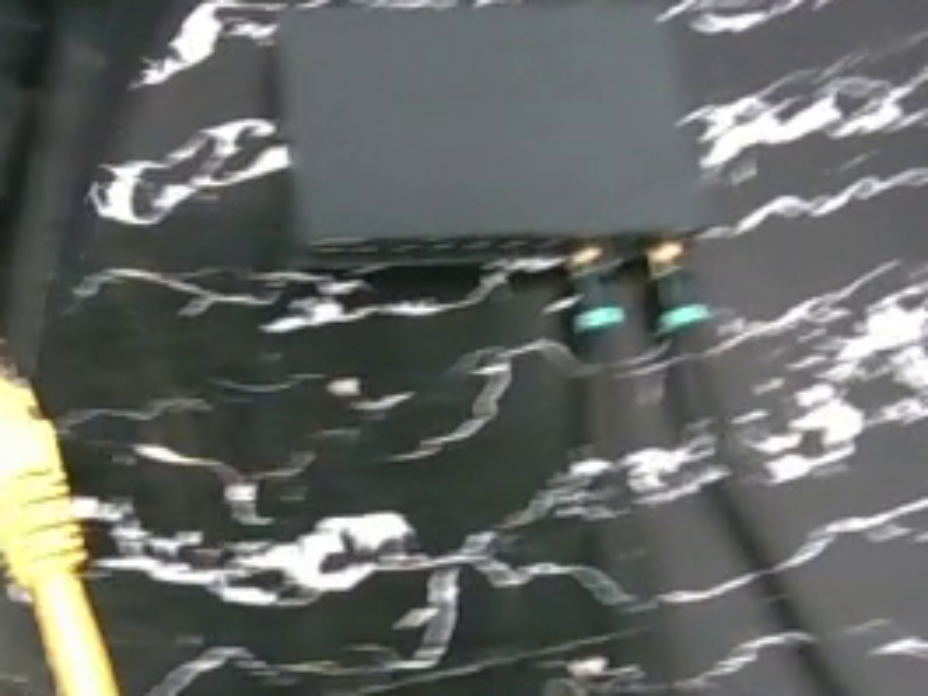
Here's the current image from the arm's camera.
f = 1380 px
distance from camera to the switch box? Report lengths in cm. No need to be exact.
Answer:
52 centimeters.
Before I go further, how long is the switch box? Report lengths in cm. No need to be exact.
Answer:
16 centimeters.
